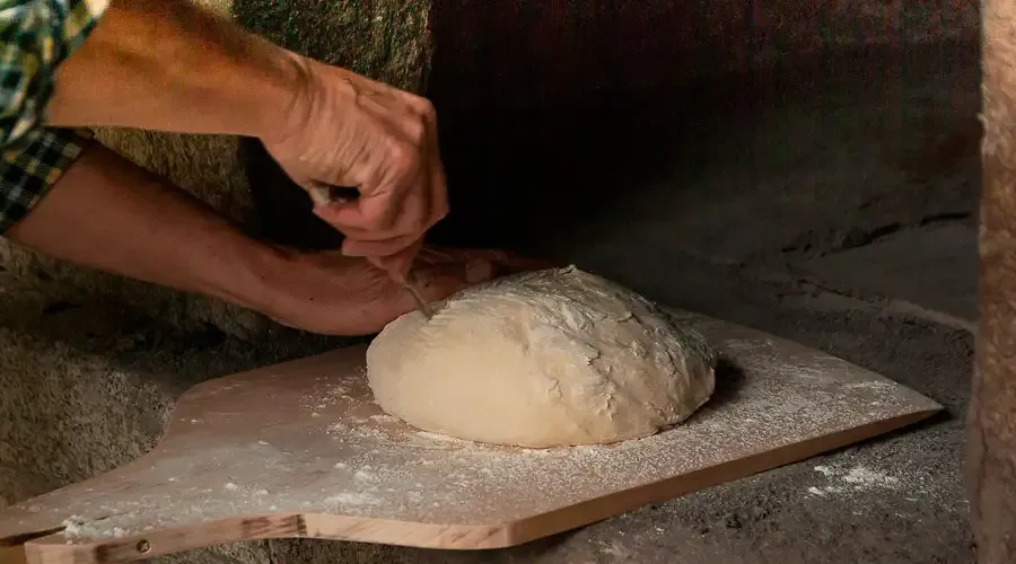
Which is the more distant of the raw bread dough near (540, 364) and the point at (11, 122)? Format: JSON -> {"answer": "raw bread dough near (540, 364)"}
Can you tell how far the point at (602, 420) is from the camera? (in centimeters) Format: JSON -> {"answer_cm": 101}
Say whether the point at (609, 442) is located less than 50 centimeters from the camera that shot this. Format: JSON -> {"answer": false}
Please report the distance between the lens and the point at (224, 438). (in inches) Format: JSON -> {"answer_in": 42}
